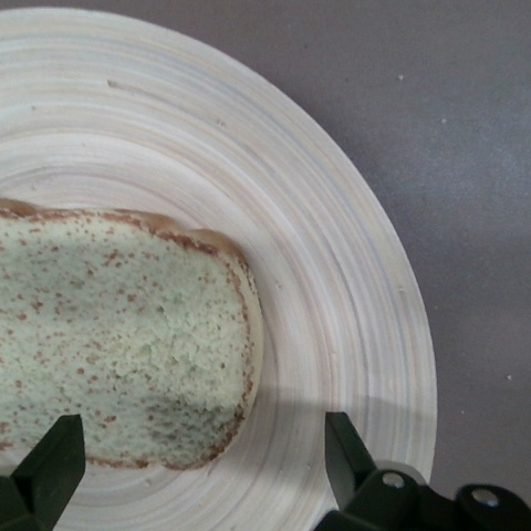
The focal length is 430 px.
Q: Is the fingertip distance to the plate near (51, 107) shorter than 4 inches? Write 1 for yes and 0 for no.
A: 0
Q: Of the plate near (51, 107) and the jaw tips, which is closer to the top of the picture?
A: the plate near (51, 107)
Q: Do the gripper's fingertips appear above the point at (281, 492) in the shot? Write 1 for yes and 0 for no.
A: 1
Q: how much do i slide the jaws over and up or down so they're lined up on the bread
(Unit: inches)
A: 1.4 inches to the left / 1.5 inches up
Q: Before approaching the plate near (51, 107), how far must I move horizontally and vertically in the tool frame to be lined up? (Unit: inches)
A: 2.4 inches to the left / 4.8 inches up
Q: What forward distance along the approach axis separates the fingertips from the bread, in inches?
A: 0.6 inches
